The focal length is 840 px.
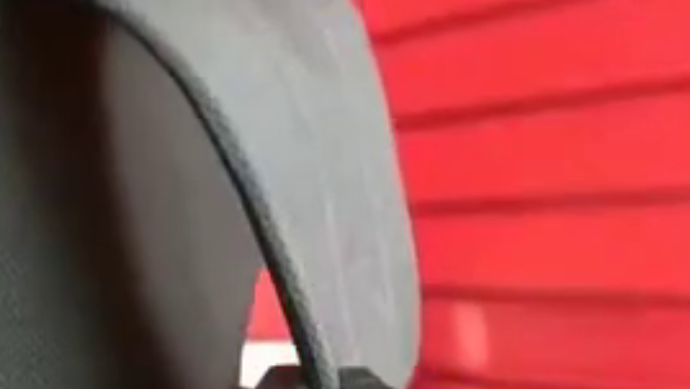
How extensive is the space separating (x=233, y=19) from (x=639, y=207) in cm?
18.5

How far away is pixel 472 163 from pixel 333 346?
199 millimetres

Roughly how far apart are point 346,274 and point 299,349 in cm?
1.9

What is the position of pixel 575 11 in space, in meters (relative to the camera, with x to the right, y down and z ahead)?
(0.069, -0.055, 0.269)

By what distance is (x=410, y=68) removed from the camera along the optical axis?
31.0 cm

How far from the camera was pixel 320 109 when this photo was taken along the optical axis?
0.399ft

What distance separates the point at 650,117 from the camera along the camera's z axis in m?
0.258

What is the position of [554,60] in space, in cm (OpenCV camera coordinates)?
(6.4, -4.1, 27.5)

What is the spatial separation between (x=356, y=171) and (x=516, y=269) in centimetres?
17.5

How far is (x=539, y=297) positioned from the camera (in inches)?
11.27

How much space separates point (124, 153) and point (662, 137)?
179 mm

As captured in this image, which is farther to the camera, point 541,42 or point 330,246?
point 541,42

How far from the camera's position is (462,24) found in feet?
0.966

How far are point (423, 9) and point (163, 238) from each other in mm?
190

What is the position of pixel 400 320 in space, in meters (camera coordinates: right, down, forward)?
(0.008, 0.020, 0.135)

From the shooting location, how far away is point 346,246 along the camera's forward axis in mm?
120

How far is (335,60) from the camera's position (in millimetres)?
131

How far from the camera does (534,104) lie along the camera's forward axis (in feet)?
0.922

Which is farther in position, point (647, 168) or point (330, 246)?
point (647, 168)

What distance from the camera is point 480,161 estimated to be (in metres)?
0.295
